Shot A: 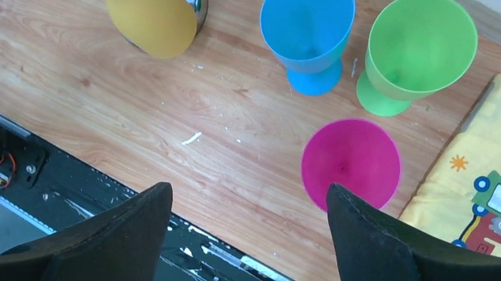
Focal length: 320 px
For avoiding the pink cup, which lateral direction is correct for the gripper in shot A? left
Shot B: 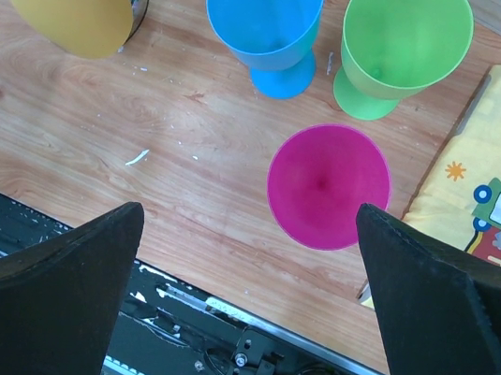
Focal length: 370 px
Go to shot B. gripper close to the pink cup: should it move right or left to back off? left
